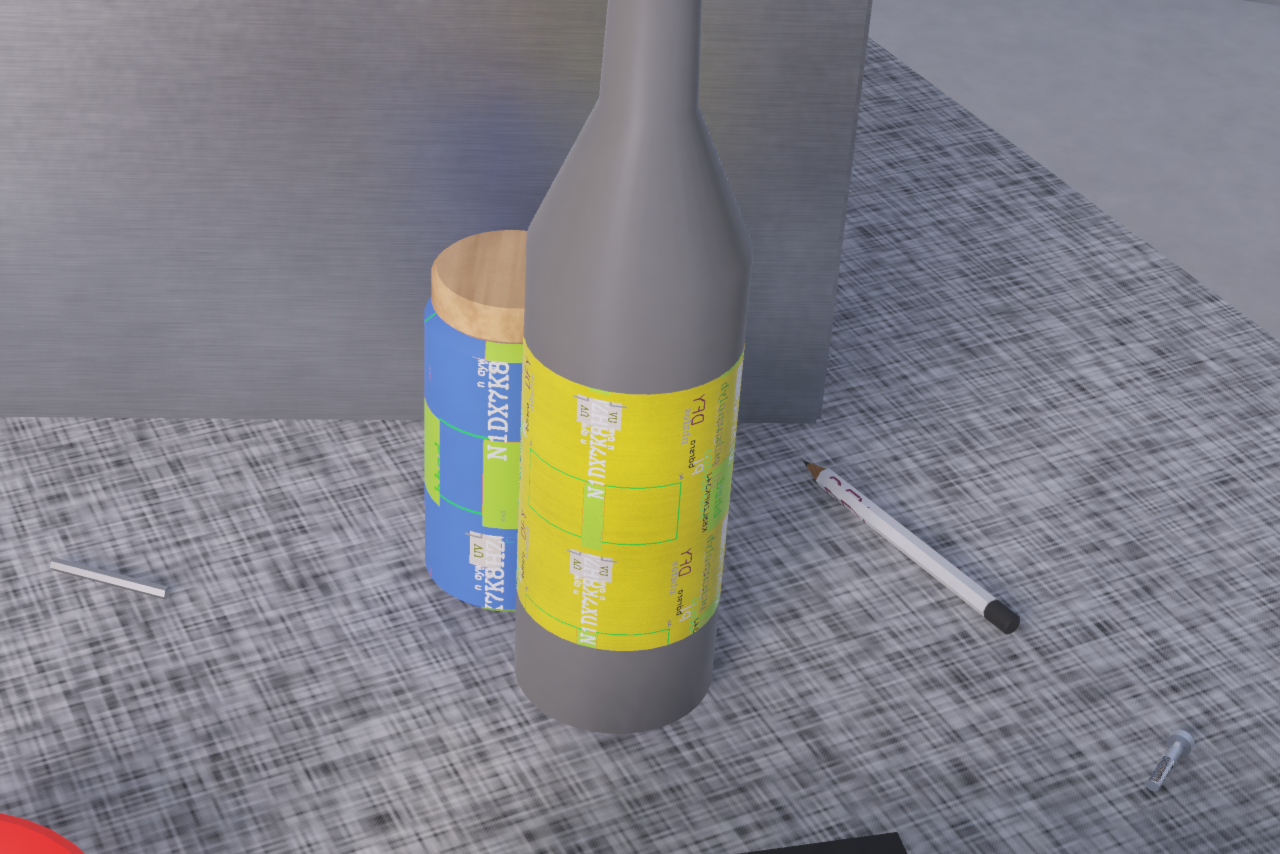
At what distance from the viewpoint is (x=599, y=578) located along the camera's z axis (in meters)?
0.74

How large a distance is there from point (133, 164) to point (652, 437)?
283mm

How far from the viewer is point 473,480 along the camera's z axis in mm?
799

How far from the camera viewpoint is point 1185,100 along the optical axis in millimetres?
3200

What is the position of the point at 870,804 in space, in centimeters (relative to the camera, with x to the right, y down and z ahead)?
(8.2, 13.5, 76.2)

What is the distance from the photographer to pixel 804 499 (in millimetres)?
913

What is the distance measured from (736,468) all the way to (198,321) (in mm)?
240

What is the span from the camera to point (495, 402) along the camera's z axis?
77.7 centimetres

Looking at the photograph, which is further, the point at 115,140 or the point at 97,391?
the point at 97,391

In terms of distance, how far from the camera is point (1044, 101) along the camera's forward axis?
3.17 meters

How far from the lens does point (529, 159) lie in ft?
2.88

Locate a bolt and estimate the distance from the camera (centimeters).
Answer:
(1175, 750), 78.4 centimeters

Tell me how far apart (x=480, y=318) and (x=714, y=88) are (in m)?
0.17

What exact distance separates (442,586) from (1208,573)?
0.32 meters

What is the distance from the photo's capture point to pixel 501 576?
822 millimetres

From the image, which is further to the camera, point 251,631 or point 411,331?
point 411,331

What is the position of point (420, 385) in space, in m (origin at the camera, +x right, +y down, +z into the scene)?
(-0.096, -0.018, 0.936)

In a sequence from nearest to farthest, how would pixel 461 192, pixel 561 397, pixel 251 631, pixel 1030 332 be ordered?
pixel 561 397
pixel 251 631
pixel 461 192
pixel 1030 332
